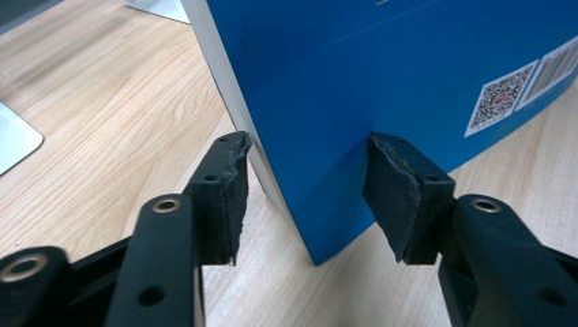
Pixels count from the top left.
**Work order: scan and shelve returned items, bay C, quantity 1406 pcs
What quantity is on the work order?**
The work order lists 1406 pcs.

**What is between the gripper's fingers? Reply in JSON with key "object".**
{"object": "corner of a blue book or box"}

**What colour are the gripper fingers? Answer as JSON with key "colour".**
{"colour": "black"}

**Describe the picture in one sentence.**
Two black gripper fingers are positioned around the corner of a blue book or box with a QR code and barcode on it, above a light wood-grain surface.

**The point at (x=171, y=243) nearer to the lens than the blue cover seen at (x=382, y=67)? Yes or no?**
Yes

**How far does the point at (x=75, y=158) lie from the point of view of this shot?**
19.1 centimetres

